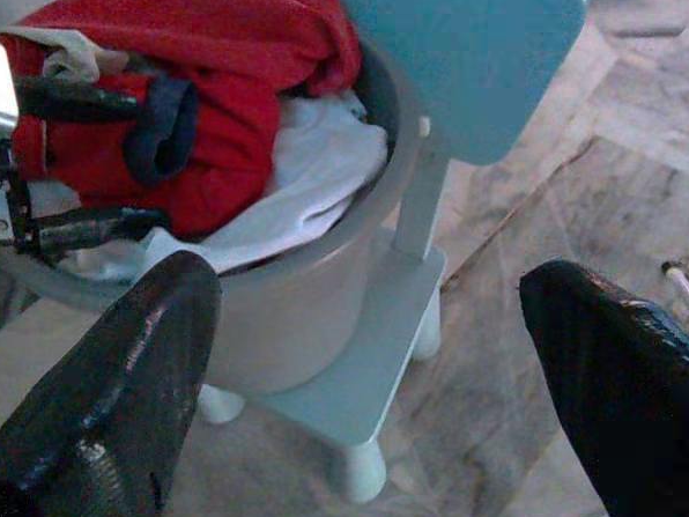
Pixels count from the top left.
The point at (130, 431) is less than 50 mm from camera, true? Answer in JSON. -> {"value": false}
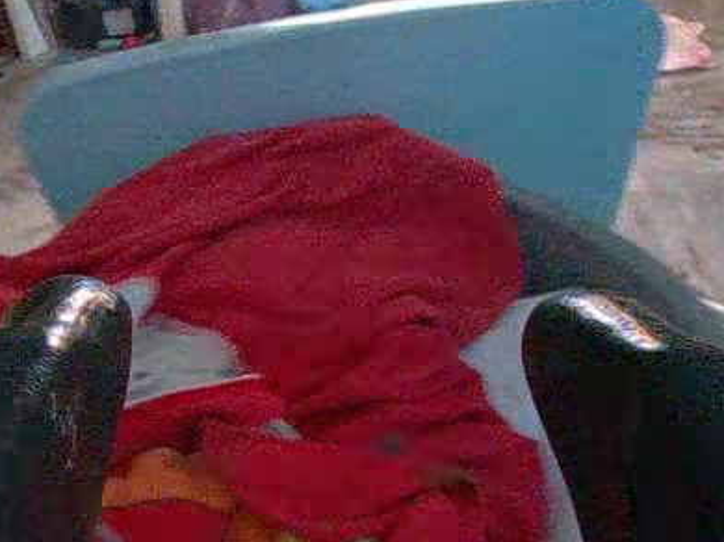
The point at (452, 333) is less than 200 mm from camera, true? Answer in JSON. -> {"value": false}
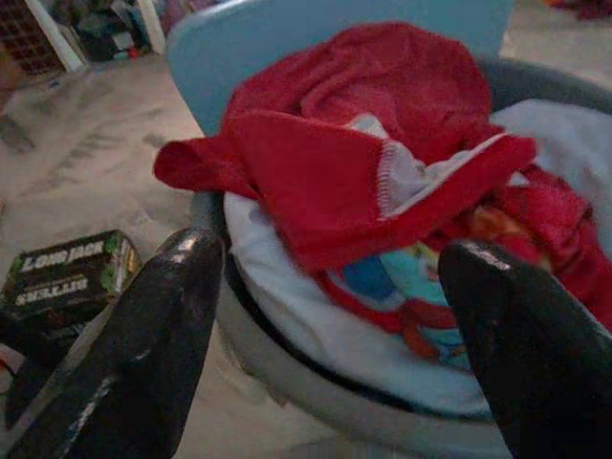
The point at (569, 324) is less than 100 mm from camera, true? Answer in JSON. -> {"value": true}
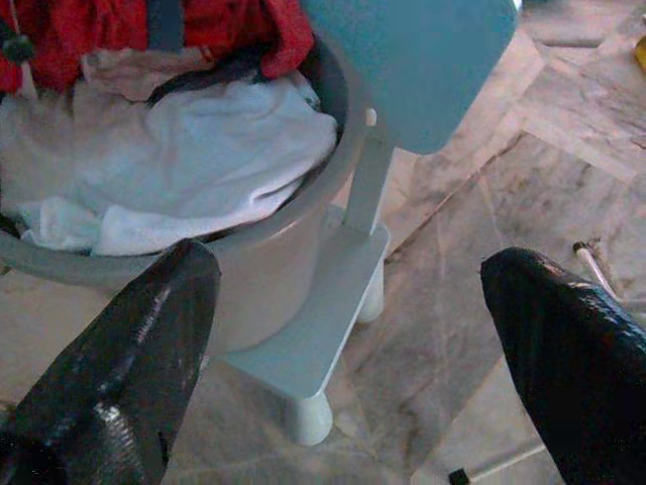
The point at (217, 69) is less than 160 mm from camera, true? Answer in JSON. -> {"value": false}
